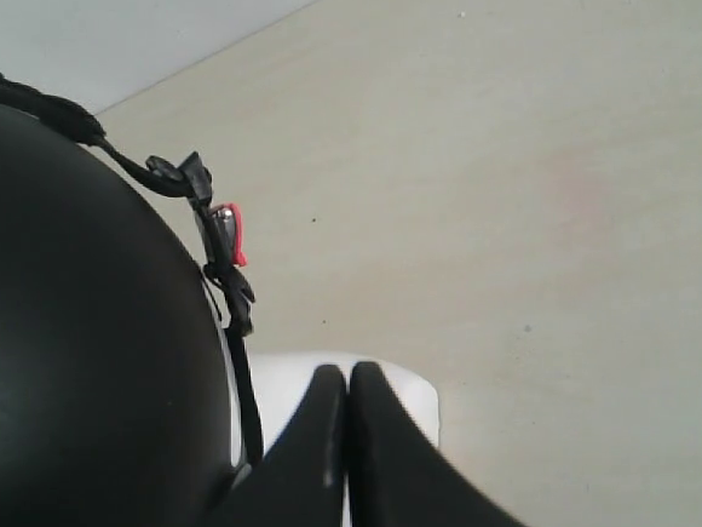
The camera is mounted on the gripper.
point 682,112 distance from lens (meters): 0.375
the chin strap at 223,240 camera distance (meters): 0.230
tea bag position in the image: no tea bag in view
